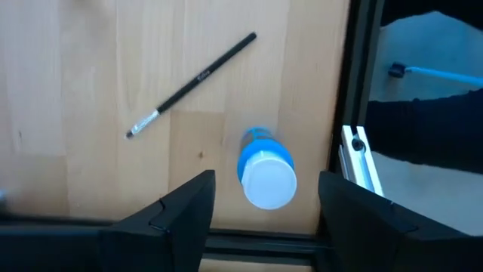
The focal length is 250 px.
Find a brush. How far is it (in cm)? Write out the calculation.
Position in the image: (192, 83)
Edges: (126, 137), (255, 33)
Size in pixels = sqrt((255 - 126)^2 + (137 - 33)^2) = 166 px
Physical size ≈ 14.1 cm
Distance = focal length * physical size / size in pixels = 250 * 14.1 / 166 = 21.2 cm
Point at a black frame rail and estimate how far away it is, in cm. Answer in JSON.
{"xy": [349, 90], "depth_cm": 21.1}
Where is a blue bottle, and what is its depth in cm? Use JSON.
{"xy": [266, 168], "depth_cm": 12.0}
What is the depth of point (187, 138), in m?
0.215
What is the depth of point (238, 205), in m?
0.227
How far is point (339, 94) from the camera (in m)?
0.216
